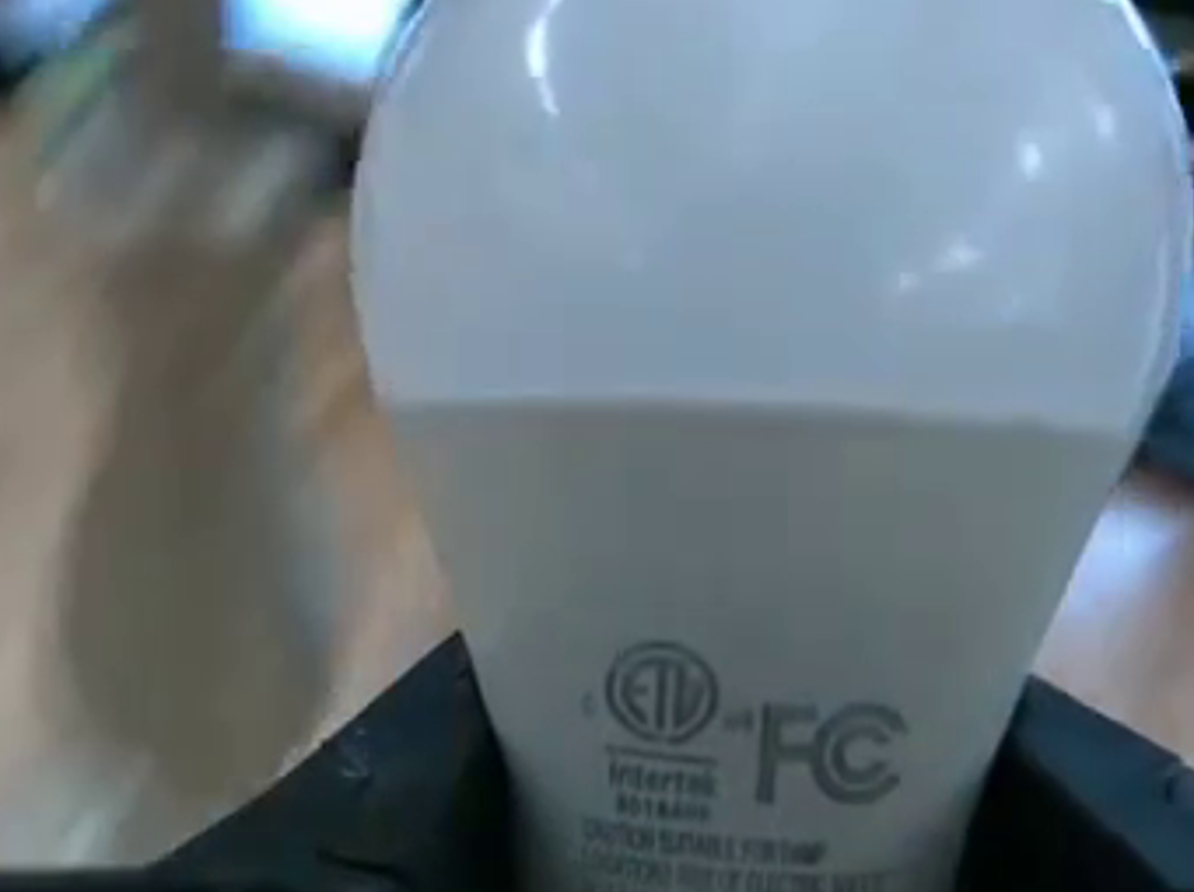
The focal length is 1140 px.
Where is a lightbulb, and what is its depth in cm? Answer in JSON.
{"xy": [779, 190], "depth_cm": 5.9}
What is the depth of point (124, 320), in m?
0.534
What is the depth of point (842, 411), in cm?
6.1
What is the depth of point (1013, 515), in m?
0.065
